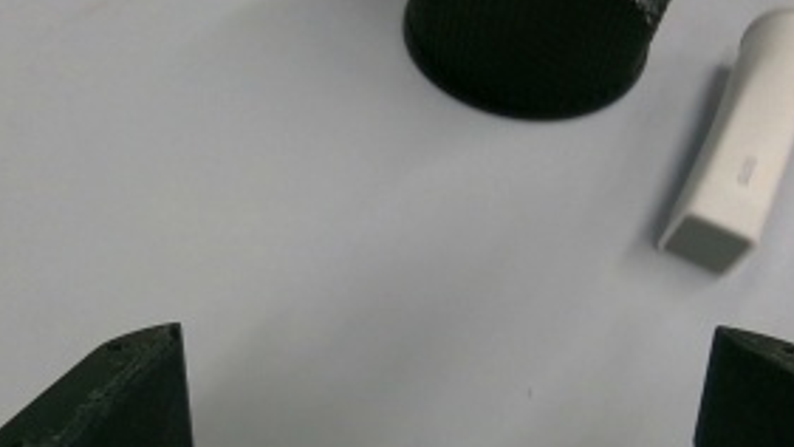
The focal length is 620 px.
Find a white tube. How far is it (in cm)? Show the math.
Location: (786, 46)
Endpoints: (715, 119), (788, 149)
Apparent span = √((788 − 715)² + (149 − 119)²) = 79 px
Physical span ≈ 2.1 cm
Distance from the camera = focal length × physical span / apparent span = 620 × 2.1 / 79 = 16.5 cm
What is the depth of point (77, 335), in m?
0.160
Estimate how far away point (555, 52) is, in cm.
17.8
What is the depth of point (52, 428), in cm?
6.5
